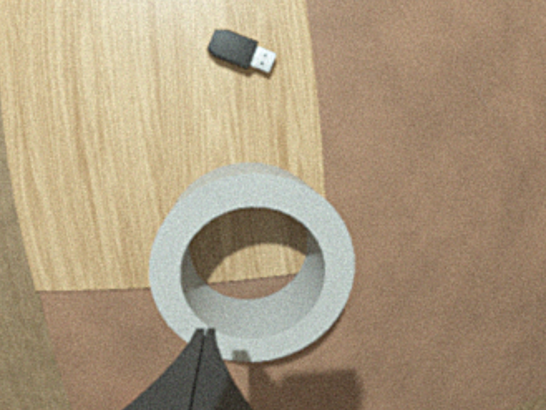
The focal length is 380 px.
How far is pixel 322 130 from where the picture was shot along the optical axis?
0.753 ft

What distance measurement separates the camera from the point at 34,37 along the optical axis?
0.19 m

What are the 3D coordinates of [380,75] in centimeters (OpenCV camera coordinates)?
(7.1, -8.2, 22.6)

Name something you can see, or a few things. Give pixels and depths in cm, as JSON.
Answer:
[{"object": "plug", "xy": [239, 50], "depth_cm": 20.2}]

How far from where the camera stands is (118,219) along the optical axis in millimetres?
224

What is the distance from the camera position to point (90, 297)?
23.7cm

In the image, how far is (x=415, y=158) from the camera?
241 mm

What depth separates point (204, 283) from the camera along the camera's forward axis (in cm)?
24.1

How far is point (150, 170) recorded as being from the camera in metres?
0.22

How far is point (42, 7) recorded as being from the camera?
186mm

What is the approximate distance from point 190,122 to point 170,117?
0.041 ft

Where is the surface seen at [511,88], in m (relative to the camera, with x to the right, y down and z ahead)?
(0.186, -0.084, 0.239)
